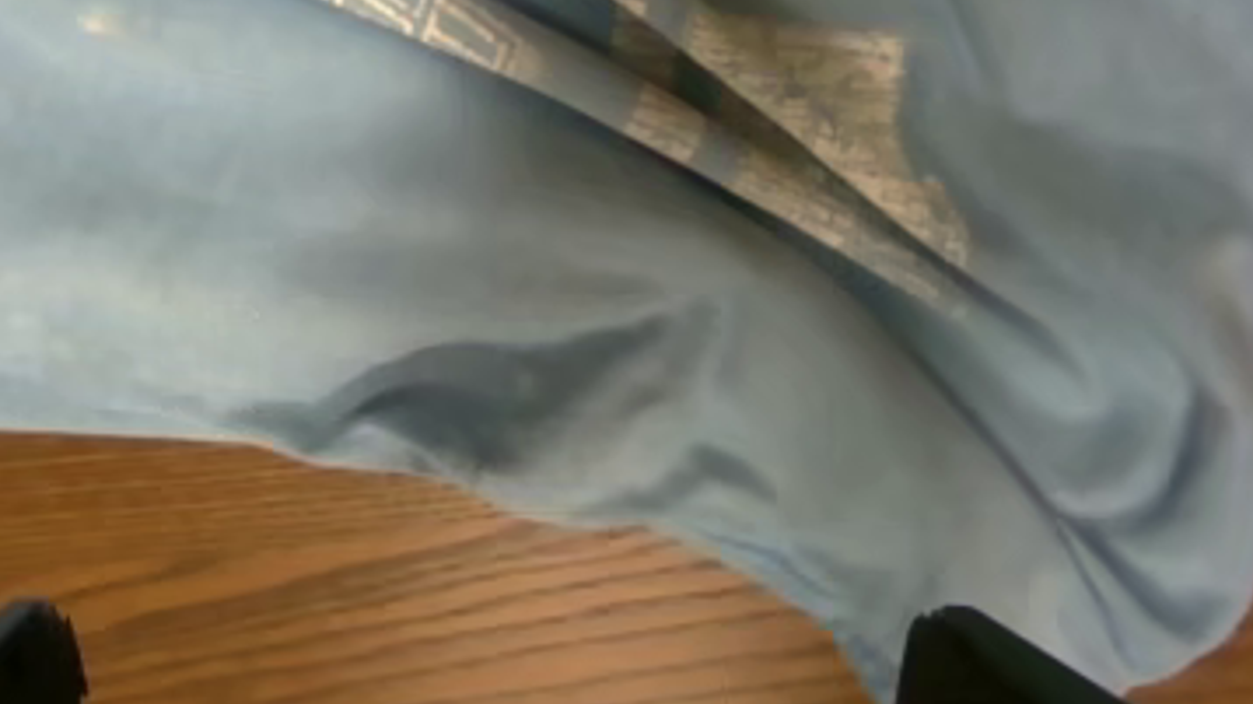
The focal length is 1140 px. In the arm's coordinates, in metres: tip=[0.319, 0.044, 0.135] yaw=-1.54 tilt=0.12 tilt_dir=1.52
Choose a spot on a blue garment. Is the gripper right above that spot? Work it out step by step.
Blue garment: at (579, 64)
Where the gripper would land: (575, 130)
Error right in the image ~ 0.000 m
Error up in the image ~ 0.014 m
Image right, in the arm's axes = (cos(yaw), sin(yaw)) = (cos(-1.54), sin(-1.54)) = (0.031, -1.000)
Image up, in the arm's axes = (-sin(yaw), cos(yaw)) = (1.000, 0.031)
Move = error right * image right + error up * image up = 0.000 * (0.031, -1.000) + 0.014 * (1.000, 0.031) = (0.014, 0.000) m
New position = tip + move = (0.319, 0.044) + (0.014, 0.000) = (0.333, 0.044) m
Distance to move = sqrt(0.014**2 + 0.000**2) = 0.014 m
Lined up (within 0.02 m)? 0.014 < 0.02, so yes
